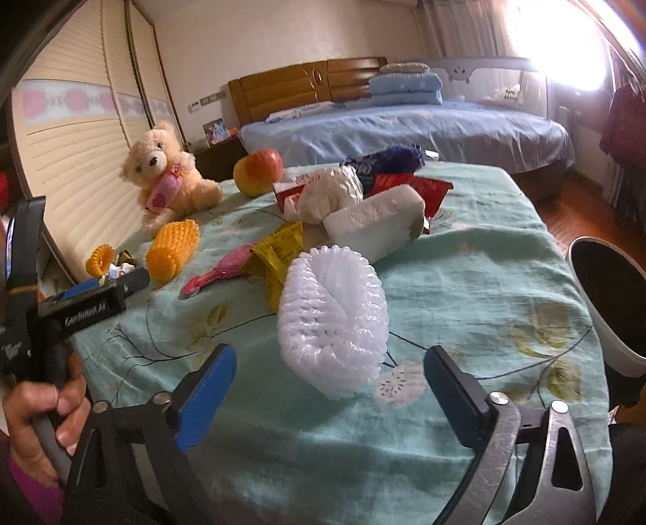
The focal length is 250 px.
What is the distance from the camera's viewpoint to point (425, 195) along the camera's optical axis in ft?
0.768

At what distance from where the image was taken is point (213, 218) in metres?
0.382

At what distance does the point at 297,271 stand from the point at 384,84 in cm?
181.9

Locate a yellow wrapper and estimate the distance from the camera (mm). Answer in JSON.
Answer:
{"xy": [281, 250], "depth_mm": 186}

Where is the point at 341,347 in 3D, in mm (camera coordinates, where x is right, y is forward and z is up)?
(6, 97, -28)

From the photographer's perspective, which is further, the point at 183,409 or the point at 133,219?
the point at 133,219

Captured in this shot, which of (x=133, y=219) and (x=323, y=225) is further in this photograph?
(x=133, y=219)

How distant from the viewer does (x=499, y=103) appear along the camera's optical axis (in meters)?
1.178

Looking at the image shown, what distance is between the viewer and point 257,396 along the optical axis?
0.141 metres

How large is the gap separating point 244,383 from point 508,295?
0.662ft

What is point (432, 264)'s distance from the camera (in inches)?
7.77

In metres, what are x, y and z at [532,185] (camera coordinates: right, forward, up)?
(1.020, 0.860, 0.458)

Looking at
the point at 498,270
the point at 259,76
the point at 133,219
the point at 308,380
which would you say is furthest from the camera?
the point at 259,76

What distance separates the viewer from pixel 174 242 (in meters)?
0.258

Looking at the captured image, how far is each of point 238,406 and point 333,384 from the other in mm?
80

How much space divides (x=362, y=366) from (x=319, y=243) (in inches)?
4.49

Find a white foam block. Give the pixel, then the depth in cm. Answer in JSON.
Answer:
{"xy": [376, 222], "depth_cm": 17.7}

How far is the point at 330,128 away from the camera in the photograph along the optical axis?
0.548 m

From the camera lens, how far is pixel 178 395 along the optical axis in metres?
0.069

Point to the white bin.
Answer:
[610,307]

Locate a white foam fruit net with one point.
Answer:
(333, 315)
